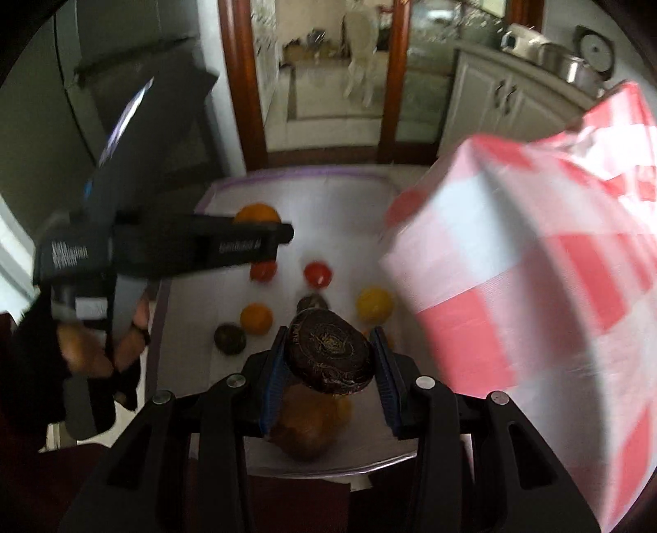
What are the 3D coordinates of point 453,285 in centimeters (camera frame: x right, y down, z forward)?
(6.2, 0.7, 11.6)

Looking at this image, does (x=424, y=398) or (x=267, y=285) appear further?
(x=267, y=285)

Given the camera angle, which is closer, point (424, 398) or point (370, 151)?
point (424, 398)

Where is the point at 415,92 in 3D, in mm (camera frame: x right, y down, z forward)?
(456, -964, 1052)

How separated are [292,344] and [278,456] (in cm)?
19.1

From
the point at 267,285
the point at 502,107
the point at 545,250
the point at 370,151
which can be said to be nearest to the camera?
the point at 545,250

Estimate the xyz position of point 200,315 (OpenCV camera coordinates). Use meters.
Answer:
(-0.157, 0.052, 0.273)

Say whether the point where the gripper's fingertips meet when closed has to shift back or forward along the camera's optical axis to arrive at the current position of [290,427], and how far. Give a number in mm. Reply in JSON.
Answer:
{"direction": "forward", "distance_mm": 23}

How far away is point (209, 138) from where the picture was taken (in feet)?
3.452

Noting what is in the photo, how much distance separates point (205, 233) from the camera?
9.2 centimetres

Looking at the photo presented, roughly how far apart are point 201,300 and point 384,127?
1.352 metres

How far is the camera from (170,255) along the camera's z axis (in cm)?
8.2

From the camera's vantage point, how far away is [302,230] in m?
0.384

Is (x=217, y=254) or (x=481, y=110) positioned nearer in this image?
(x=217, y=254)

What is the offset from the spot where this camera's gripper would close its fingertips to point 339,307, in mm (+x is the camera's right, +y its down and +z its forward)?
(10, 9, 195)

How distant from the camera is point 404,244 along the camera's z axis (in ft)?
0.421

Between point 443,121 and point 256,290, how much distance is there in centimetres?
145.6

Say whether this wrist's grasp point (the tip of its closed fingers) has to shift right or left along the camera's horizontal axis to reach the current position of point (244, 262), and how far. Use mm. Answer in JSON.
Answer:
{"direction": "left", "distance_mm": 42}

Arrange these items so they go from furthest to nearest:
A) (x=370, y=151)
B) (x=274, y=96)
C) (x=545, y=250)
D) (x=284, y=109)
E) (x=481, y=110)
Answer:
(x=274, y=96) > (x=284, y=109) > (x=370, y=151) > (x=481, y=110) > (x=545, y=250)

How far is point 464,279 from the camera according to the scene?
11.6 centimetres

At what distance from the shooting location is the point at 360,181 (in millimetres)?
319

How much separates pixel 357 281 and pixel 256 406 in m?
0.285

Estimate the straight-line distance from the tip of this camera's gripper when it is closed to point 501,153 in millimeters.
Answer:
170

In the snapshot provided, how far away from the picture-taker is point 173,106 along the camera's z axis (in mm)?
73

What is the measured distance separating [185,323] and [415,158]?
1494 mm

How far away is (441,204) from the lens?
0.127 m

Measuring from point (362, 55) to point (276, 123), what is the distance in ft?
3.546
